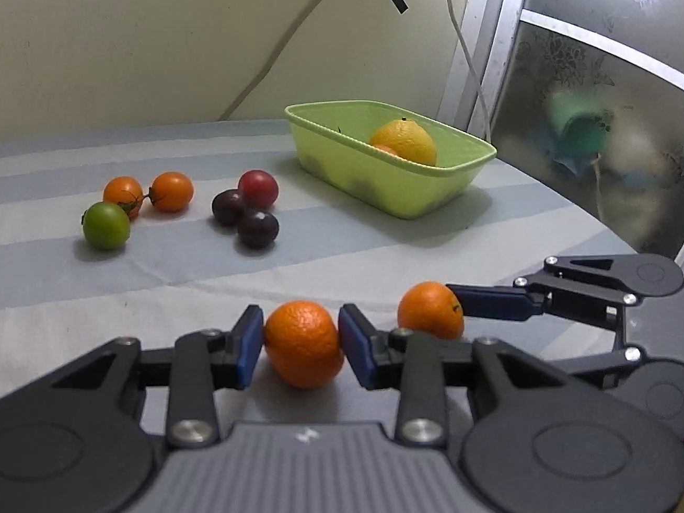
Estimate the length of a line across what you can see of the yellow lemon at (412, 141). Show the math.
True span ≈ 5.6 cm
Edges: (379, 128), (437, 151)
Span in the image = sqrt((437 - 379)^2 + (151 - 128)^2) = 62 px
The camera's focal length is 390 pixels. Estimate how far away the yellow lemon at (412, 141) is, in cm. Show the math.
Distance = focal length * true span / span in the image = 390 * 5.6 / 62 = 35.2 cm
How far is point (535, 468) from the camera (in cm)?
4.5
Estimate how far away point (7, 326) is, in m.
0.148
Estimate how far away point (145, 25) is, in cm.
37.5
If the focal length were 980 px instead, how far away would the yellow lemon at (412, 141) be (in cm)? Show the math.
Distance = focal length * true span / span in the image = 980 * 5.6 / 62 = 88.5 cm
